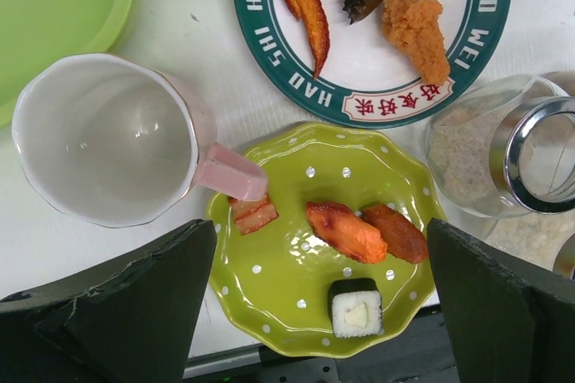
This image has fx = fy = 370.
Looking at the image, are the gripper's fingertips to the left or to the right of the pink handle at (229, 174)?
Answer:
Right
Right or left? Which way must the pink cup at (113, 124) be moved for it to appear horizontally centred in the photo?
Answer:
Right
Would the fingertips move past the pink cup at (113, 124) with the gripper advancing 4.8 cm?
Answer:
No
